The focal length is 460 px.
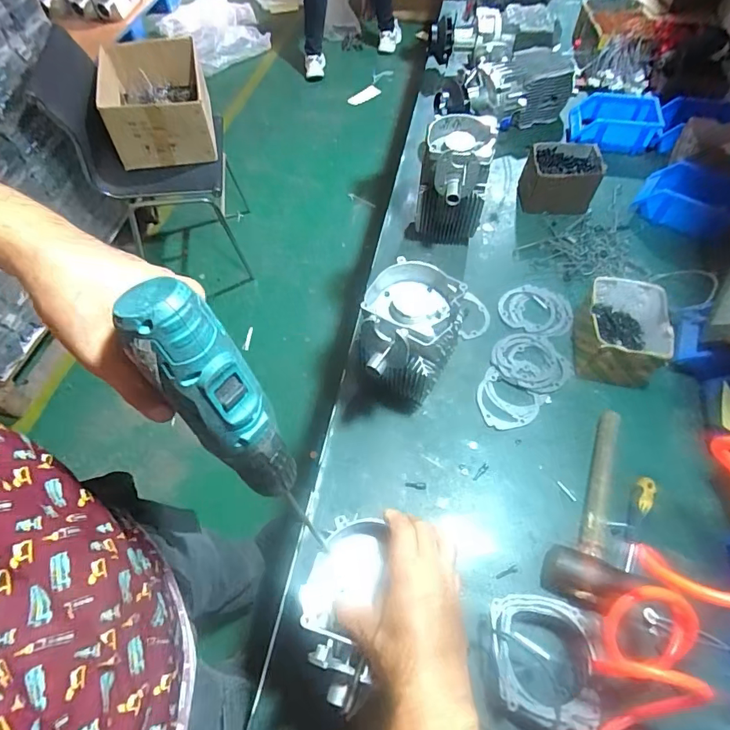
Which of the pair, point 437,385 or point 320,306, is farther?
point 320,306

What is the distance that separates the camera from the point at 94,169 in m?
1.396

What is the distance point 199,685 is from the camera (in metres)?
0.462

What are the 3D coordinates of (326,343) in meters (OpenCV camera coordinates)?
(-0.144, -0.080, 1.721)

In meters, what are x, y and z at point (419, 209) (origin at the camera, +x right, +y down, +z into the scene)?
(0.106, -0.300, 0.878)

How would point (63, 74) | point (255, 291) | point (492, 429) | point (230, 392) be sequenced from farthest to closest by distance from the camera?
point (255, 291)
point (63, 74)
point (492, 429)
point (230, 392)

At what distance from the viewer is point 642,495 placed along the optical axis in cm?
63.5

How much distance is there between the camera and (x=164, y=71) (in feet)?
4.950

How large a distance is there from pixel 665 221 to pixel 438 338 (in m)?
0.666

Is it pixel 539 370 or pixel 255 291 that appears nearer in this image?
pixel 539 370

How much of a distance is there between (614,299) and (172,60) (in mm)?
1528

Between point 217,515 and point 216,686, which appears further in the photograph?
point 217,515

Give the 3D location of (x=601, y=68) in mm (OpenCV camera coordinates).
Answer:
(605, -760, 1165)

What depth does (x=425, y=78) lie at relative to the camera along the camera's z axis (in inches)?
51.68

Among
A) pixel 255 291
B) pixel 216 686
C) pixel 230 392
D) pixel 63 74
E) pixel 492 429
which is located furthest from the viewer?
pixel 255 291

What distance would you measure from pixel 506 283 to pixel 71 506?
0.783 metres

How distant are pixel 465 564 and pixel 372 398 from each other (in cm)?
28.4

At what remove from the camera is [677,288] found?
0.854 m

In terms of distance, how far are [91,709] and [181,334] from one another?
212mm

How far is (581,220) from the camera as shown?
0.951m

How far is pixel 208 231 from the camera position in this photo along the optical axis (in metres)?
1.988

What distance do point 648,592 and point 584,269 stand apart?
60.4 centimetres

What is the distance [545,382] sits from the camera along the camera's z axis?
755 mm
